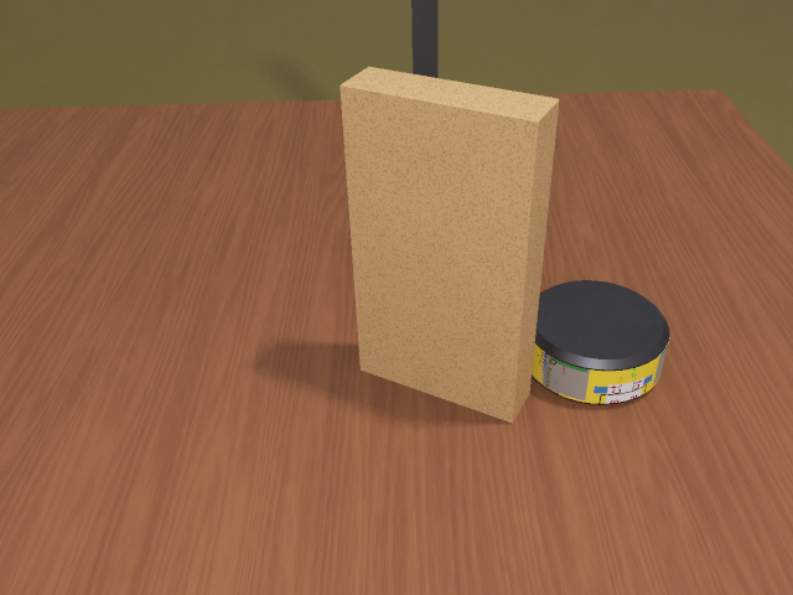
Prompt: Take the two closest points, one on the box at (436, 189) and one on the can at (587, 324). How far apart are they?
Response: 0.3 in

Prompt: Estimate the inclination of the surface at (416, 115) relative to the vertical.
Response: 0 deg

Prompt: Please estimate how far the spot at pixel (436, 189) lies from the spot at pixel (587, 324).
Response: 5.5 in

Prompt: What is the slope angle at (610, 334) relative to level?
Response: 0 deg

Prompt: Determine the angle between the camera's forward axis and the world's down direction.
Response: 54 deg

